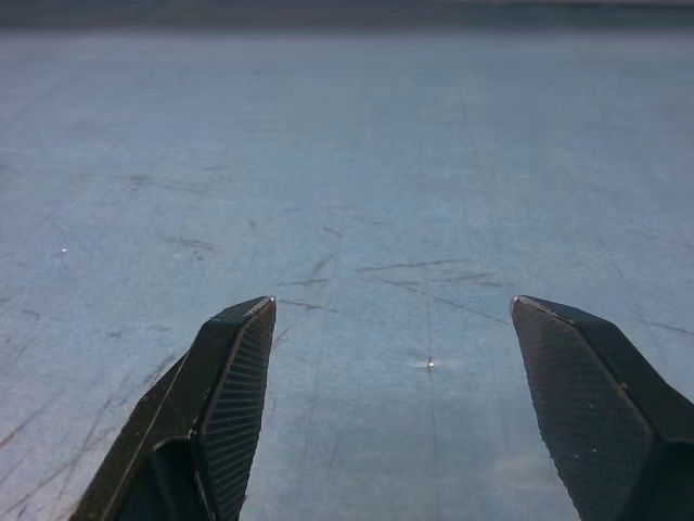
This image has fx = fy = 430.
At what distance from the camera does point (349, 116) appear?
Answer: It's roughly 0.287 m from the lens.
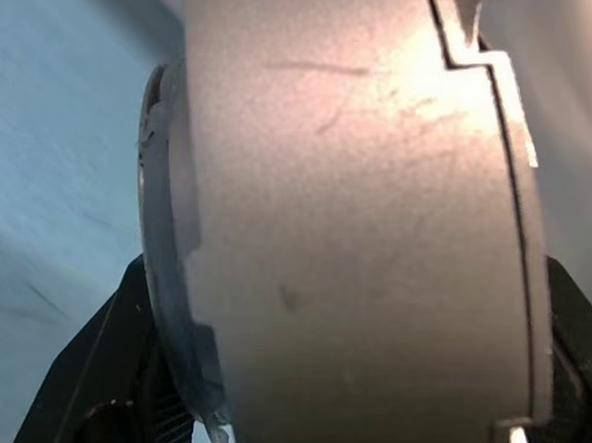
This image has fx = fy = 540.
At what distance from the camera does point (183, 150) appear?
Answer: It's roughly 0.060 m from the lens.
